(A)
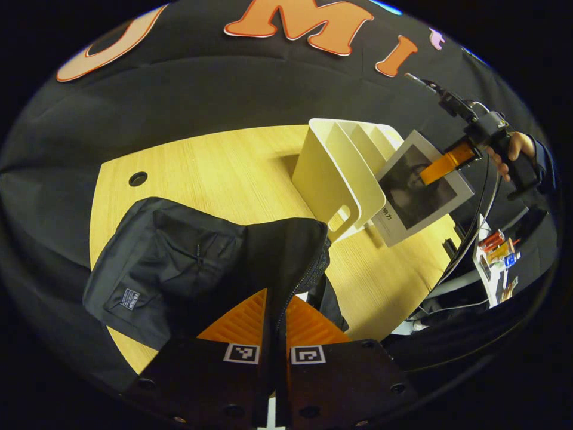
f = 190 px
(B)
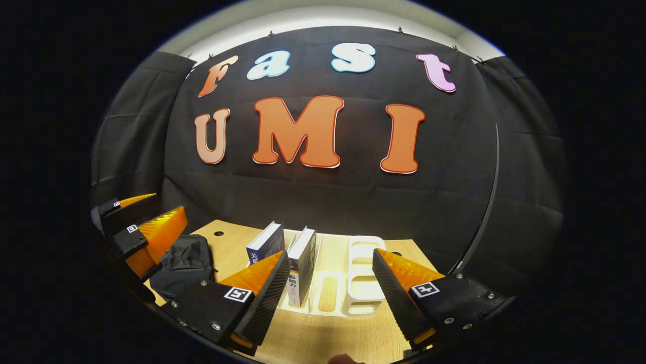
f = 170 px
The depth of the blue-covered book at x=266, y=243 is 30.4 centimetres.
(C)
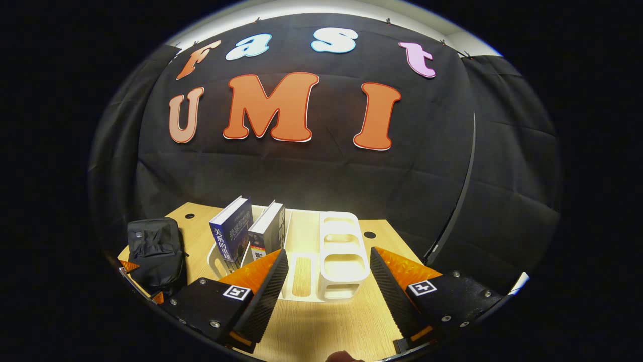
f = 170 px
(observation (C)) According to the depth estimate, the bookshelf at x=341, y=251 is 28.3 centimetres from the camera.
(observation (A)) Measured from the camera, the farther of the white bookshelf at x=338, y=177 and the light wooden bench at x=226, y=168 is the light wooden bench.
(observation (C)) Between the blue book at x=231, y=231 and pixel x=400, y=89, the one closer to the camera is the blue book at x=231, y=231.
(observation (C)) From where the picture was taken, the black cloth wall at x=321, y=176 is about 58.4 centimetres away.
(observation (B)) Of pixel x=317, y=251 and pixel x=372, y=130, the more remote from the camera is pixel x=372, y=130.
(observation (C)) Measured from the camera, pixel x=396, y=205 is 64.4 centimetres away.
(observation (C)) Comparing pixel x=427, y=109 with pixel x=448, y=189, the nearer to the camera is pixel x=427, y=109.
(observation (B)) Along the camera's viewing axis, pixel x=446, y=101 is 42.9 centimetres out.
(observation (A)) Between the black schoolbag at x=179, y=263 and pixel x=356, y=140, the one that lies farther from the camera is pixel x=356, y=140.
